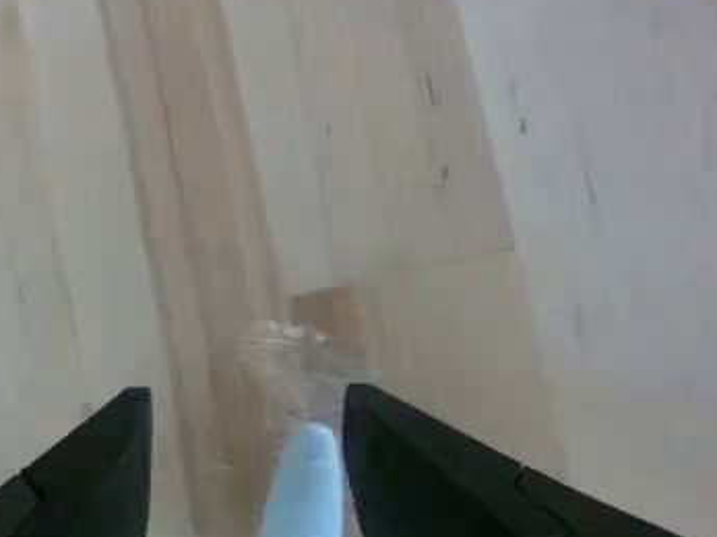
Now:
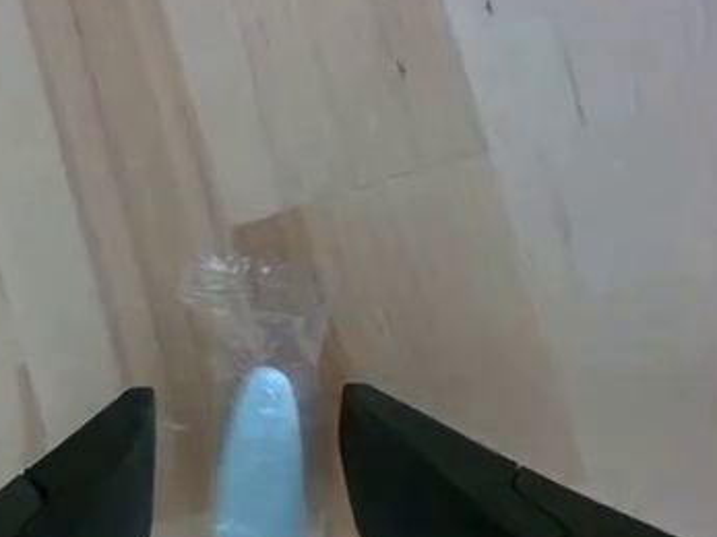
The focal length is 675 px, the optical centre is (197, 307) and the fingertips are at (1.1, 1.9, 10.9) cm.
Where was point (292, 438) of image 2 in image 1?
[335, 486]
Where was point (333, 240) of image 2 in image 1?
[378, 316]
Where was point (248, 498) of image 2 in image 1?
[290, 535]
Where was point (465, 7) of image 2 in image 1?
[504, 125]
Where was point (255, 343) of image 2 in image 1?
[304, 401]
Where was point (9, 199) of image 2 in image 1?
[89, 255]
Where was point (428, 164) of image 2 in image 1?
[464, 253]
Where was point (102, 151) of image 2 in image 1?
[178, 222]
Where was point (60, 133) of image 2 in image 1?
[142, 204]
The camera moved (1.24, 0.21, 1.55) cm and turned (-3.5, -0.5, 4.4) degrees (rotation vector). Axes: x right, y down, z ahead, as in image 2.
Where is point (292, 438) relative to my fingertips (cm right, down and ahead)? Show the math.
In image 1: (335, 486)
Lens distortion: small
With the camera's turn undone = (335, 486) rotated by (3.5, 0.5, -4.4) degrees = (351, 432)
Parallax in x = 351 - 292 = 59 px
Pixels from centre = 351 - 197 = 154 px
Depth = (focal length × move right - pixels from centre × move ahead) / parallax = (675 × 1.24 - 154 × 1.55) / 59 = (837 - 238.7) / 59 = 598.3 / 59 = 10.1 cm
Right of the camera = (x - centre x) × depth / focal length = (292 - 197) × 10.1 / 675 = 1.4 cm
Down from the camera = (y - centre y) × depth / focal length = (438 - 307) × 10.1 / 675 = 2.0 cm
Offset = (right, down, depth) - fingertips = (1.4, 2.0, 10.1) - (1.1, 1.9, 10.9) = (0.3, 0.1, -0.8) cm
Between the fingers? yes
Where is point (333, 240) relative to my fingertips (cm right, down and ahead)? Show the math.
In image 1: (378, 316)
Lens distortion: small
With the camera's turn undone = (378, 316) rotated by (3.5, 0.5, -4.4) degrees = (383, 261)
Parallax in x = 383 - 333 = 50 px
Pixels from centre = 383 - 197 = 186 px
Depth = (focal length × move right - pixels from centre × move ahead) / parallax = (675 × 1.24 - 186 × 1.55) / 50 = (837 - 288.3) / 50 = 548.7 / 50 = 11.0 cm
Right of the camera = (x - centre x) × depth / focal length = (333 - 197) × 11.0 / 675 = 2.2 cm
Down from the camera = (y - centre y) × depth / focal length = (240 - 307) × 11.0 / 675 = -1.1 cm
Offset = (right, down, depth) - fingertips = (2.2, -1.1, 11.0) - (1.1, 1.9, 10.9) = (1.1, -3.0, 0.1) cm
Between the fingers? no
